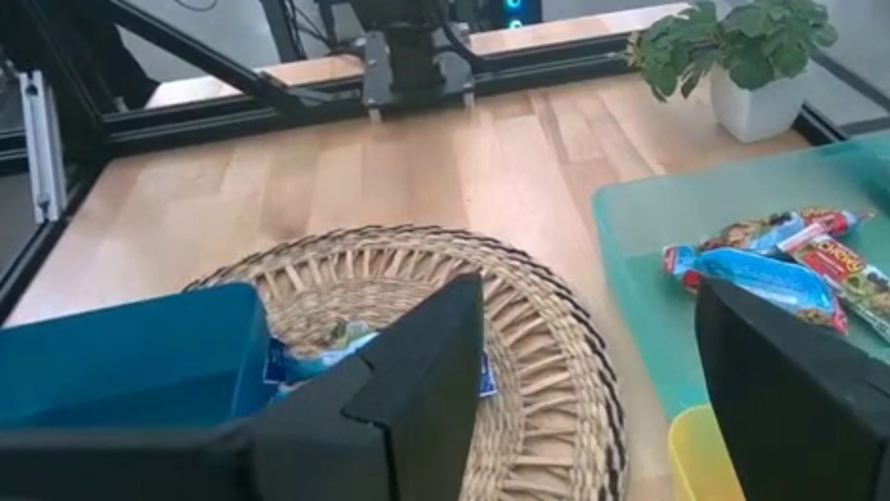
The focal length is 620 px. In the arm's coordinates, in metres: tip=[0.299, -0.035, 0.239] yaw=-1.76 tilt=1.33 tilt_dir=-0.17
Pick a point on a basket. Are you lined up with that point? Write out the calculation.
Basket: at (498, 325)
Where the gripper would land if lowered vertically: below the picture
Error right in the picture ~ -0.056 m
Error up in the picture ~ 0.231 m
Picture right, in the arm's axes = (cos(yaw), sin(yaw)) = (cos(-1.76), sin(-1.76)) = (-0.188, -0.982)
Picture up, in the arm's axes = (-sin(yaw), cos(yaw)) = (0.982, -0.188)
Move = error right * picture right + error up * picture up = -0.056 * (-0.188, -0.982) + 0.231 * (0.982, -0.188) = (0.237, 0.012) m
Target = tip + move = (0.299, -0.035) + (0.237, 0.012) = (0.536, -0.023) m
Length of the move = sqrt(0.237**2 + 0.012**2) = 0.237 m
Lined up (within 0.02 m)? 0.237 >= 0.02, so no
